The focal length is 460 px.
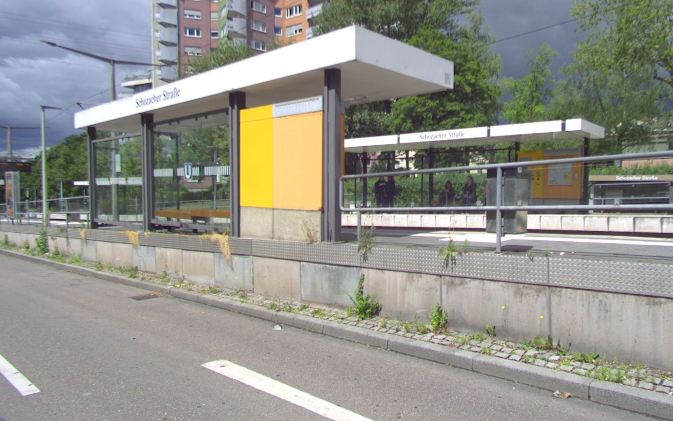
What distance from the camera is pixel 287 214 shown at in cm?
694

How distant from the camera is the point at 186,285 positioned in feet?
28.6

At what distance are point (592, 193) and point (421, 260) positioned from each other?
37.4ft

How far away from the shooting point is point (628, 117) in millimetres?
30551

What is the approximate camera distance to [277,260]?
23.2ft

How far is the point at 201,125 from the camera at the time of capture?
1223 centimetres

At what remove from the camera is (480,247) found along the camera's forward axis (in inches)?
201

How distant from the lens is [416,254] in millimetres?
5205

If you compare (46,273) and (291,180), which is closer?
(291,180)

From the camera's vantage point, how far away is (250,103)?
892 cm

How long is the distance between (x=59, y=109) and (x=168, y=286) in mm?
11347

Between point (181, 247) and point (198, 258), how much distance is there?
631 mm

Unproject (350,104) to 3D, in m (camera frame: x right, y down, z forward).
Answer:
(0.21, -1.49, 6.70)

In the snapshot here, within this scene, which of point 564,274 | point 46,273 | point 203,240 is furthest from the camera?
point 46,273

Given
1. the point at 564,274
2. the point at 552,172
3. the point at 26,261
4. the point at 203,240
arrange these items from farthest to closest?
1. the point at 26,261
2. the point at 552,172
3. the point at 203,240
4. the point at 564,274

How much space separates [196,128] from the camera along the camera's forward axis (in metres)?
12.9

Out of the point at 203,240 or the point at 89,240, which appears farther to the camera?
the point at 89,240

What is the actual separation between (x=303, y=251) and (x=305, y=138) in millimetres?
1543

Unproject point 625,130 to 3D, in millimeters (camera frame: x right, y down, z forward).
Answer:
(21147, -5651, 32239)

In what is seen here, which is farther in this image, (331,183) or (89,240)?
(89,240)

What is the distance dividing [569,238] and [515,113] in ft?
191

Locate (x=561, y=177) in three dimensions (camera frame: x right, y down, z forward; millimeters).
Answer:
(7206, -1040, 14248)

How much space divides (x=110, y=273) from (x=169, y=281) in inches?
104
